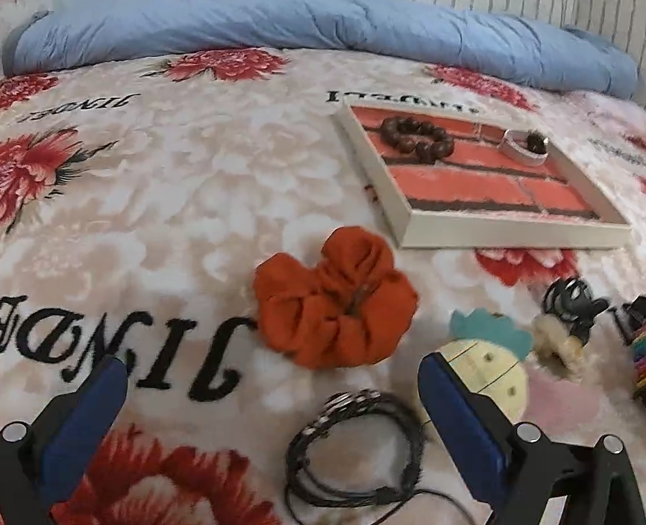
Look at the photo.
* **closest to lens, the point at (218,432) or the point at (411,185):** the point at (218,432)
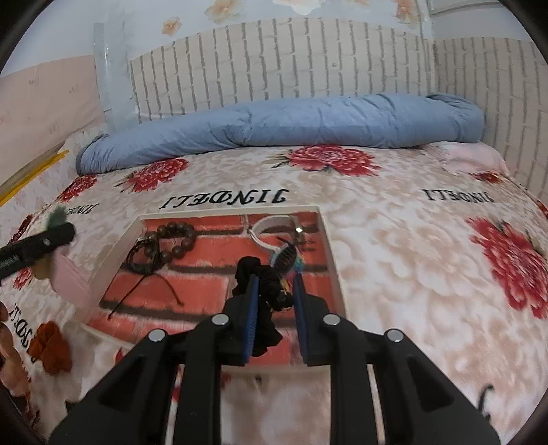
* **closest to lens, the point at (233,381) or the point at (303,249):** the point at (233,381)
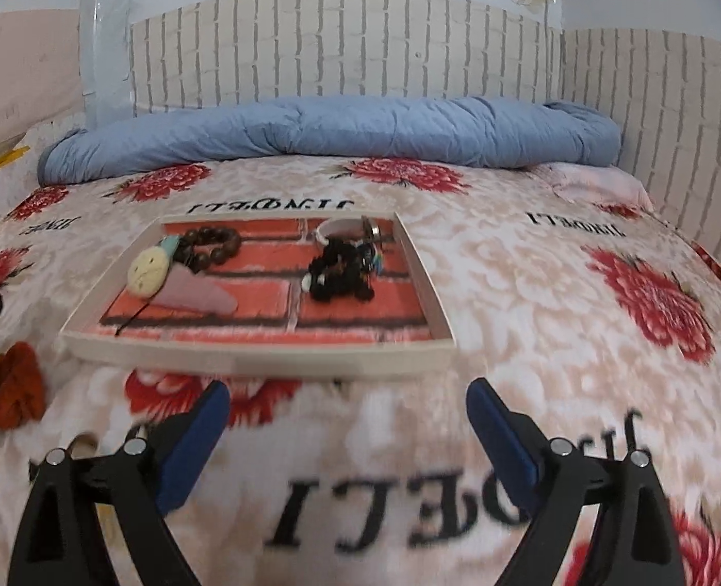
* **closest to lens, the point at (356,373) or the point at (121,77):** the point at (356,373)
